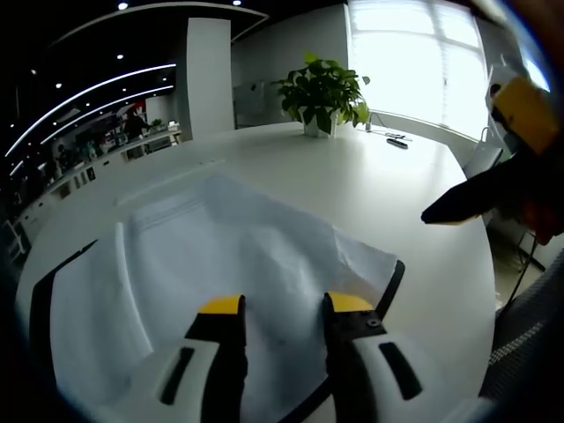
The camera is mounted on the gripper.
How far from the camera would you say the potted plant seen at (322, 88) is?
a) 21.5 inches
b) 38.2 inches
a
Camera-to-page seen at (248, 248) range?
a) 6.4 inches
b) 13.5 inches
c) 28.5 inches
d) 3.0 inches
a
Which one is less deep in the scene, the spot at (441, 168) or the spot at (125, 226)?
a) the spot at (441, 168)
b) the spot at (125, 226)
b
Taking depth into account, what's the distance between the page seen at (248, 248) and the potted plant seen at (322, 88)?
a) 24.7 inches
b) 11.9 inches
a
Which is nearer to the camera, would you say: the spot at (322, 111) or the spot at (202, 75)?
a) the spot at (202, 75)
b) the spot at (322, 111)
b
